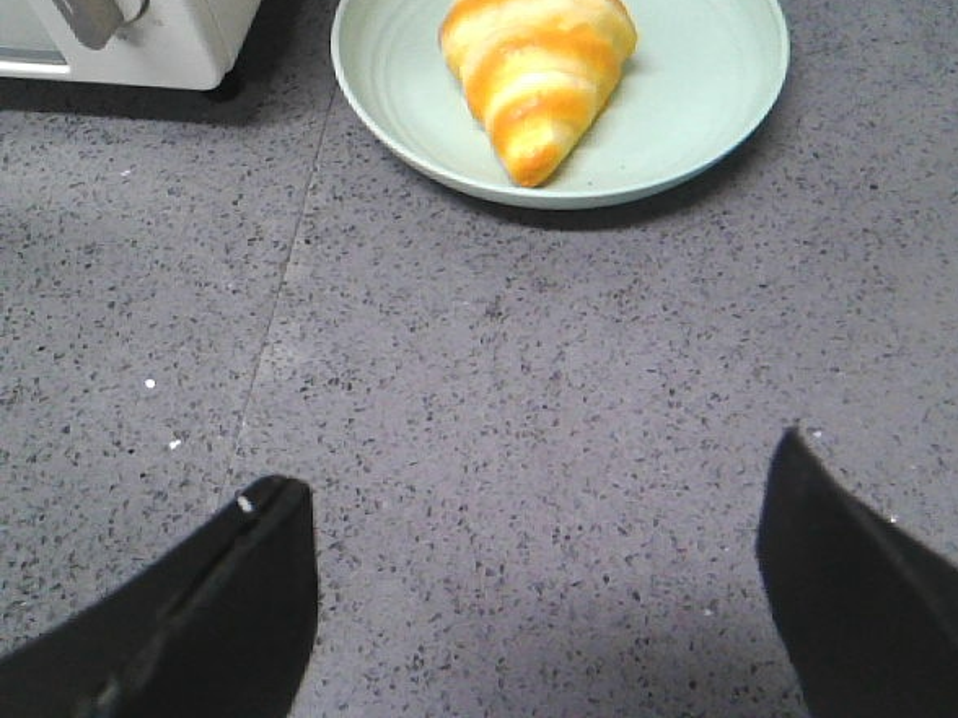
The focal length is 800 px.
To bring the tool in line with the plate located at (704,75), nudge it right.
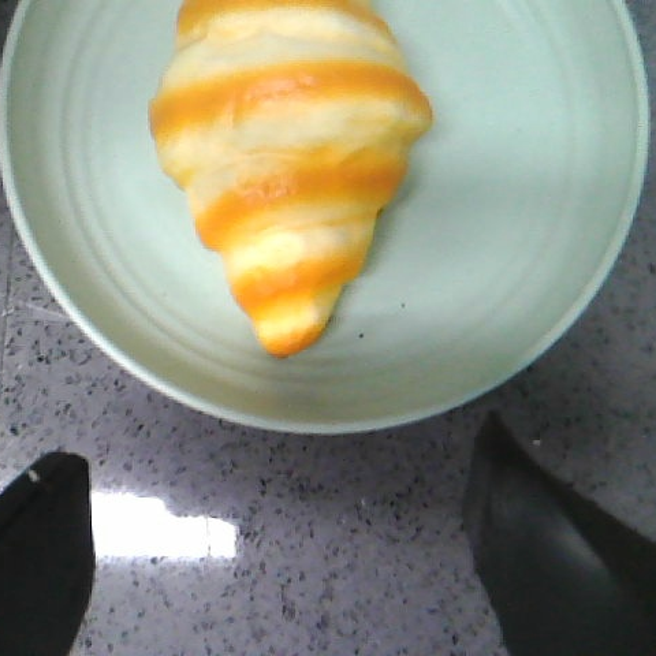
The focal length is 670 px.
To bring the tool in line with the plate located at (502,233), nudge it right.
